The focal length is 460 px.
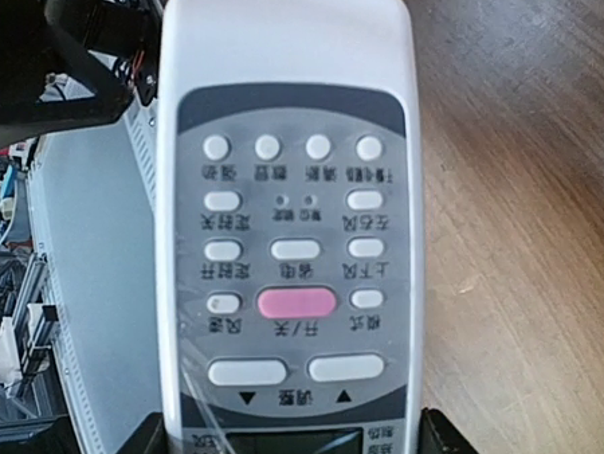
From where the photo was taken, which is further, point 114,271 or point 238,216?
point 114,271

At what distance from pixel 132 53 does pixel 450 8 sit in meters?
0.378

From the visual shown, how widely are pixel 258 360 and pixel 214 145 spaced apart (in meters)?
0.040

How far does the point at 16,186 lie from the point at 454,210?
1.843 m

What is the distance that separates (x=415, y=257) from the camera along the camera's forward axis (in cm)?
8.5

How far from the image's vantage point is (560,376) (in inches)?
7.69

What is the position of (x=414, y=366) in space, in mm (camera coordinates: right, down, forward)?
(22, 27, 84)

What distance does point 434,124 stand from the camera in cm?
24.8

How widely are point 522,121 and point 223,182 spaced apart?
18.9 cm

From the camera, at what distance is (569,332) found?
0.636 ft

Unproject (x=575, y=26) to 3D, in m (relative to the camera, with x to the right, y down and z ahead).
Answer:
(0.141, -0.099, 0.188)

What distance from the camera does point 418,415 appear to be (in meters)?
0.084

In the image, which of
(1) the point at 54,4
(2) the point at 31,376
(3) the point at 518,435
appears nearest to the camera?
(3) the point at 518,435

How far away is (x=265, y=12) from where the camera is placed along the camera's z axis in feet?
0.271

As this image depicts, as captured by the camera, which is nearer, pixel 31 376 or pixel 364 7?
pixel 364 7

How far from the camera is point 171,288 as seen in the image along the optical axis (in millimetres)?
80

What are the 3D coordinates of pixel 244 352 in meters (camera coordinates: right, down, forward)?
(-0.010, 0.023, 0.080)

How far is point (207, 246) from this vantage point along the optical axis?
0.080 meters

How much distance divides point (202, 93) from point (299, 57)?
20 mm

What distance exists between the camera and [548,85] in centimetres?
20.1

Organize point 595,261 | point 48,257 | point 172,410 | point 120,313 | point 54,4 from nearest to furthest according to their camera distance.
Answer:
point 172,410 < point 595,261 < point 54,4 < point 120,313 < point 48,257

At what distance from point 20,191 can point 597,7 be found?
6.327 ft

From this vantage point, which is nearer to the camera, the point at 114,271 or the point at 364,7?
the point at 364,7
